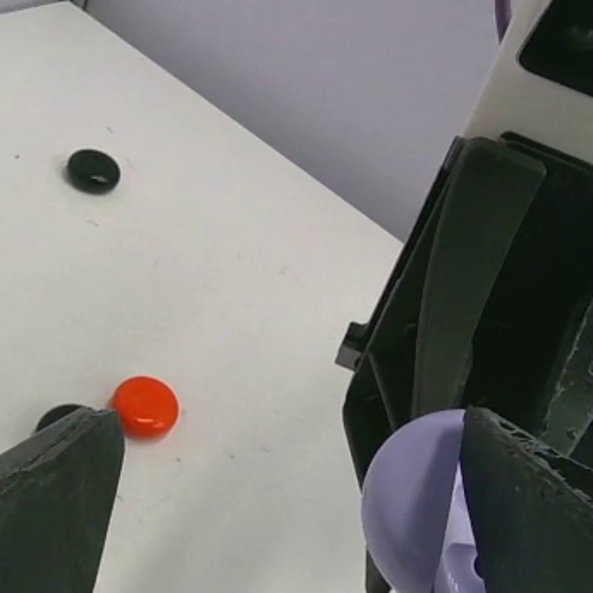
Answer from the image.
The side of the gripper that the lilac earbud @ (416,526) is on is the right.
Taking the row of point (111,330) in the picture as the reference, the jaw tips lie below it.
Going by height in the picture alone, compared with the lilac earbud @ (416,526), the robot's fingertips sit higher.
